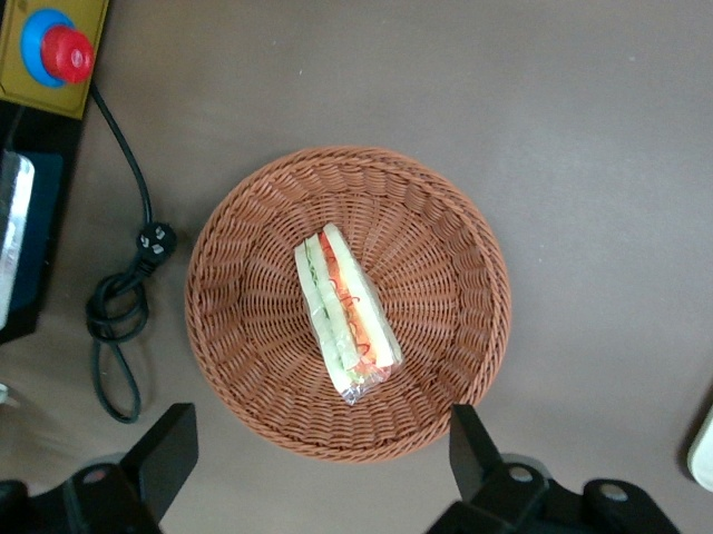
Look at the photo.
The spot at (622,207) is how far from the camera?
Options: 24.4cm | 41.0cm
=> 41.0cm
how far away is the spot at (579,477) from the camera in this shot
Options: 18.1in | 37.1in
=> 18.1in
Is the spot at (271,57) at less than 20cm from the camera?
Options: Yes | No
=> No
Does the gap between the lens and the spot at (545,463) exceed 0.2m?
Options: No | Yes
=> Yes
